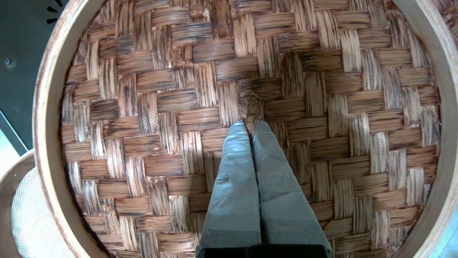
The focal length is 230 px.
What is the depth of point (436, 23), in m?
0.132
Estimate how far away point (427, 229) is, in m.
0.144
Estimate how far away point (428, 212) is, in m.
0.147
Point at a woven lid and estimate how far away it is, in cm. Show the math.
Location: (363, 188)
Endpoints: (61, 128), (439, 128)
Apparent size = 439 - 61 = 378 px
True size ≈ 24.2 cm
Distance = focal length × true size / apparent size = 230 × 24.2 / 378 = 14.7 cm
